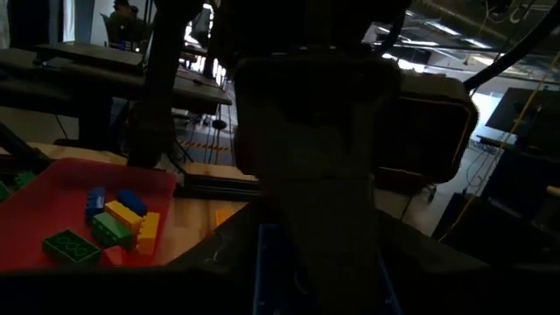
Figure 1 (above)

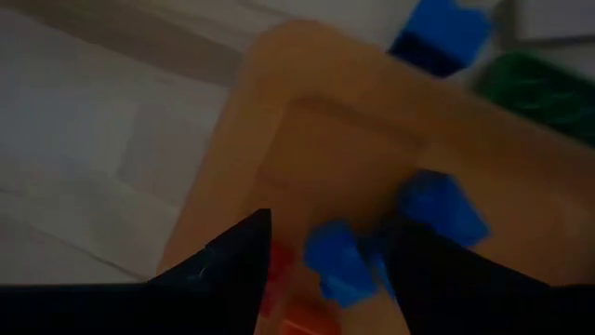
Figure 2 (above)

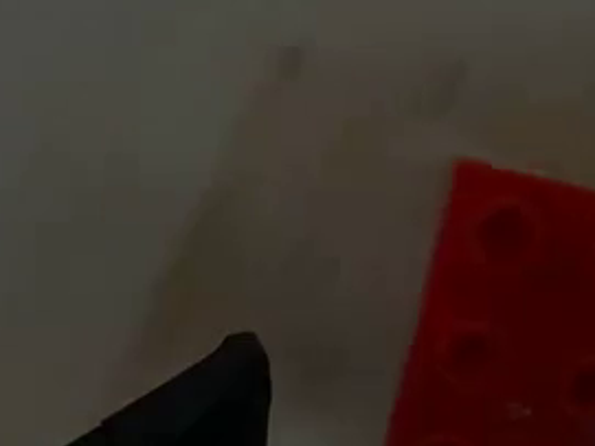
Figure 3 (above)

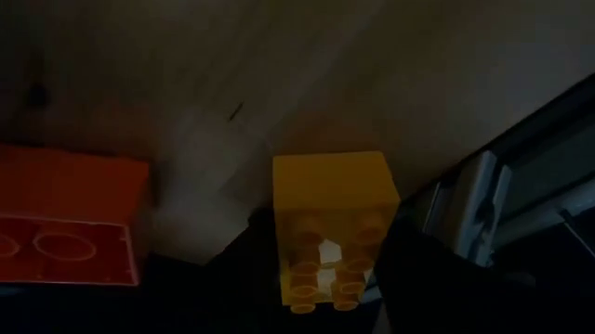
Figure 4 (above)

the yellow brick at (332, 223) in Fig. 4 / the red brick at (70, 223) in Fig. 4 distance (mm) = 62
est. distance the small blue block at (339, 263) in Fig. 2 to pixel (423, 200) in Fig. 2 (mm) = 46
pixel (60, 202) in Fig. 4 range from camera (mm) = 66
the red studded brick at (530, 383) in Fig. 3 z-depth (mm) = 89
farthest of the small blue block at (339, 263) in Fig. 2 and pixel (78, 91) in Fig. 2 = pixel (78, 91) in Fig. 2
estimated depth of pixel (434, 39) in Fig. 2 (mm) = 130
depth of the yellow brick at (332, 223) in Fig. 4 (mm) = 76
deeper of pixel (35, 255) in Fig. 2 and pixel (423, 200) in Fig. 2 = pixel (35, 255) in Fig. 2
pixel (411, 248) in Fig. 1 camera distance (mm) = 66
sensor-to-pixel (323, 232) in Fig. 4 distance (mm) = 78
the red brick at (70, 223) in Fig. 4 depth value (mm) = 69
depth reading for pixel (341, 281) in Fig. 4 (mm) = 101
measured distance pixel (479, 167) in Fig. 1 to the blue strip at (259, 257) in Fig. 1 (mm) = 2920
